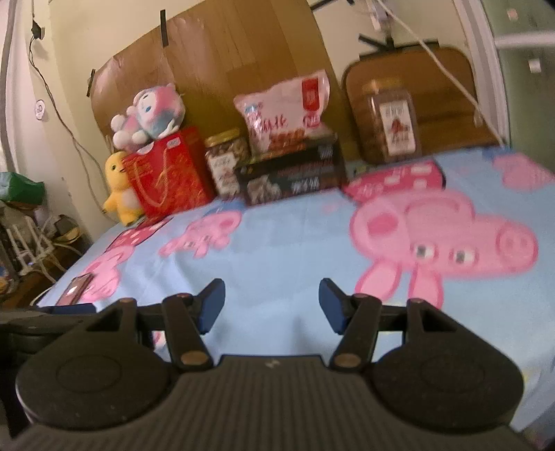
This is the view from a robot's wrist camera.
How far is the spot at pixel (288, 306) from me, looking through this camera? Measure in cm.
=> 23.2 cm.
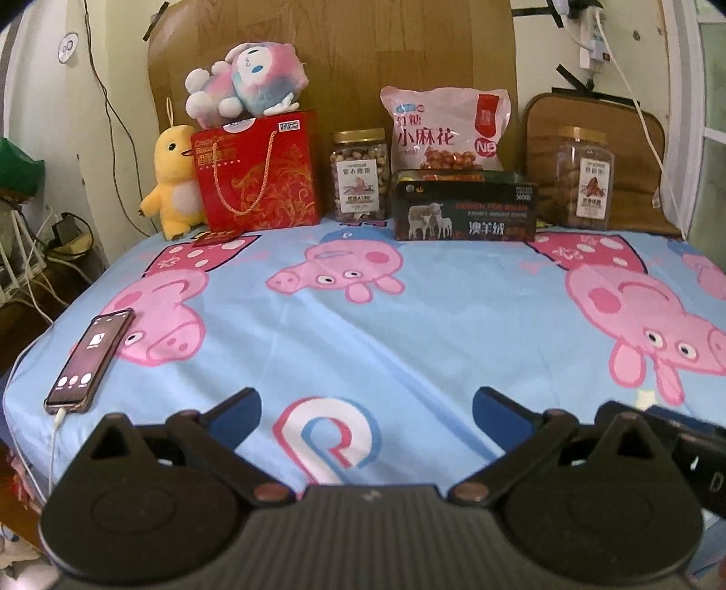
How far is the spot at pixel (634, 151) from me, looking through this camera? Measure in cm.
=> 48.2 cm.
